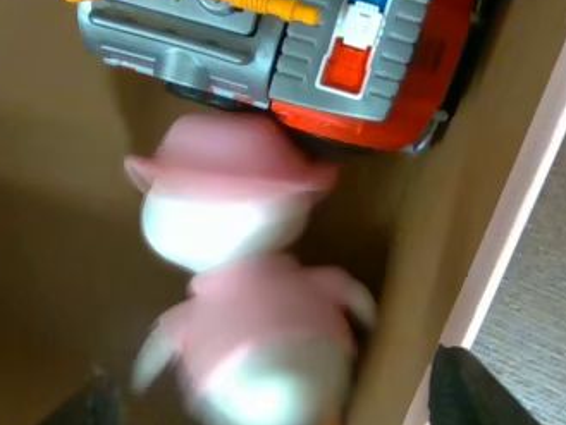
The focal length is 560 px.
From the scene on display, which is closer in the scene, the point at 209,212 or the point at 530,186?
the point at 530,186

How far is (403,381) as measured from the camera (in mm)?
120

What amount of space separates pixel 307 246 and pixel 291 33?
3.29 inches

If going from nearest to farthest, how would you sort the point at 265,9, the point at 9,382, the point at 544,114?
the point at 544,114 < the point at 265,9 < the point at 9,382

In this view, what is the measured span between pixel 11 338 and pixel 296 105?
159mm

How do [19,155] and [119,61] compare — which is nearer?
[119,61]

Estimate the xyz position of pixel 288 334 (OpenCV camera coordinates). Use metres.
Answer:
(0.001, 0.034, 0.156)

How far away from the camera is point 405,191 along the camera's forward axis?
0.189 meters

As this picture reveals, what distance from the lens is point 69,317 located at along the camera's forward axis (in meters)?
0.223

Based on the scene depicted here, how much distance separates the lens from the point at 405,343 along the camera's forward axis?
0.130 m

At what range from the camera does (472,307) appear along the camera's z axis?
10.3cm

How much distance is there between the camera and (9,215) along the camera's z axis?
215 mm

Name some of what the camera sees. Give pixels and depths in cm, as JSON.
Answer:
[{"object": "container", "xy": [547, 148], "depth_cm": 9.4}, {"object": "pink-and-white plush", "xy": [248, 305], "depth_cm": 15.9}, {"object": "grey-and-red toy truck", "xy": [274, 31], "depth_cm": 14.4}]

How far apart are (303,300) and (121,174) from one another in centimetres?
9.1

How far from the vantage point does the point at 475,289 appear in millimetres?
102

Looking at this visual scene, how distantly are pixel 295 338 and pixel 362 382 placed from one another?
0.078 ft

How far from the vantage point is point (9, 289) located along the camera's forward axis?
22.1 centimetres

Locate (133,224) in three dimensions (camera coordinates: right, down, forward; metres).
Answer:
(-0.058, 0.005, 0.213)
